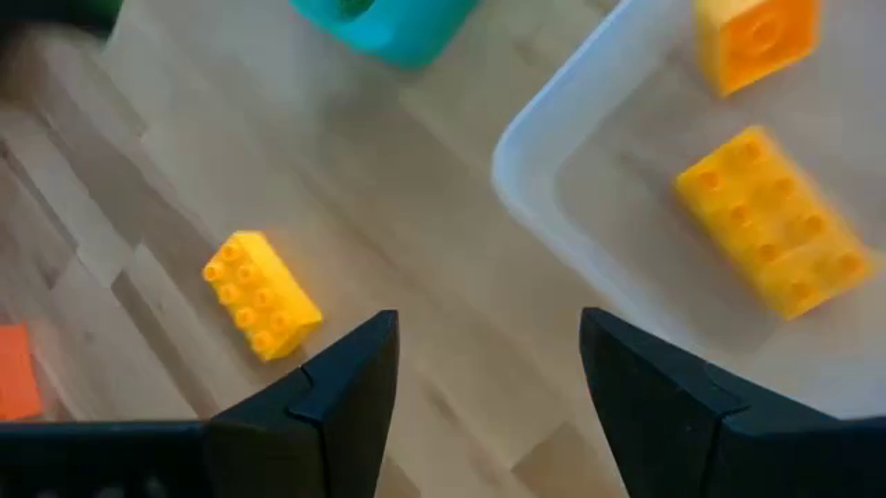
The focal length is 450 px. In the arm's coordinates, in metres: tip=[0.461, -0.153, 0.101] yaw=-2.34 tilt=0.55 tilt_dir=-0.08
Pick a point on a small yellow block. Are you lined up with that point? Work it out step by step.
Small yellow block: pixel (269, 305)
Going straight down, the gripper lands at: (556, 303)
Error right in the image ≈ -0.141 m
Error up in the image ≈ -0.003 m
Image right, in the arm's axes = (cos(yaw), sin(yaw)) = (cos(-2.34), sin(-2.34)) = (-0.696, -0.718)
Image up, in the arm's axes = (-sin(yaw), cos(yaw)) = (0.718, -0.696)
Move = error right × image right + error up × image up = -0.141 × (-0.696, -0.718) + (-0.003) × (0.718, -0.696) = (0.096, 0.103) m
Goal = tip + move = (0.461, -0.153) + (0.096, 0.103) = (0.557, -0.050) m
Length of the move = √(0.096² + 0.103²) = 0.141 m
Lined up (within 0.02 m)? 0.141 ≥ 0.02, so no
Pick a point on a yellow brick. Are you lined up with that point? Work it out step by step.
Yellow brick: pixel (757, 33)
Going straight down, the gripper lands at: (556, 303)
Error right in the image ≈ 0.074 m
Error up in the image ≈ 0.096 m
Image right, in the arm's axes = (cos(yaw), sin(yaw)) = (cos(-2.34), sin(-2.34)) = (-0.696, -0.718)
Image up, in the arm's axes = (-sin(yaw), cos(yaw)) = (0.718, -0.696)
Move = error right × image right + error up × image up = 0.074 × (-0.696, -0.718) + 0.096 × (0.718, -0.696) = (0.017, -0.120) m
Goal = tip + move = (0.461, -0.153) + (0.017, -0.120) = (0.478, -0.273) m
Length of the move = √(0.017² + (-0.120)²) = 0.121 m
Lined up (within 0.02 m)? 0.121 ≥ 0.02, so no
